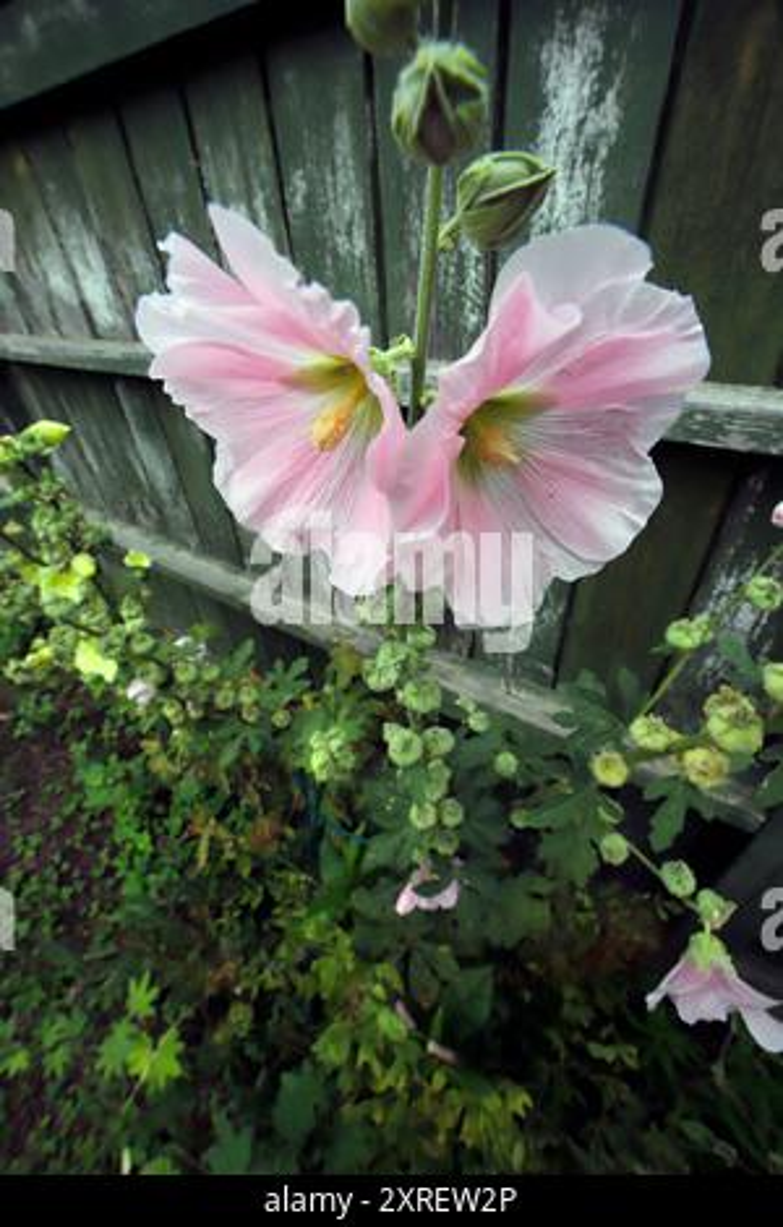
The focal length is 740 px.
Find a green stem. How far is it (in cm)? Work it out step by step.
Location: (426, 288)
Endpoints: (411, 424), (437, 168)
Apparent span = √((437 − 411)² + (424 − 168)²) = 257 px
Real span ≈ 7.0 cm
Distance from the camera = focal length × real span / apparent span = 740 × 7.0 / 257 = 20.2 cm
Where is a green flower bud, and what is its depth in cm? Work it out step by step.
Location: (439, 103)
Endpoints: (426, 160), (452, 43)
Apparent span = √((452 − 426)² + (160 − 43)²) = 120 px
Real span ≈ 2.9 cm
Distance from the camera = focal length × real span / apparent span = 740 × 2.9 / 120 = 17.9 cm
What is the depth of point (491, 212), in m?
0.20
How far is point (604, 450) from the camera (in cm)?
21.4
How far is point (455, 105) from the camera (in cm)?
17.9
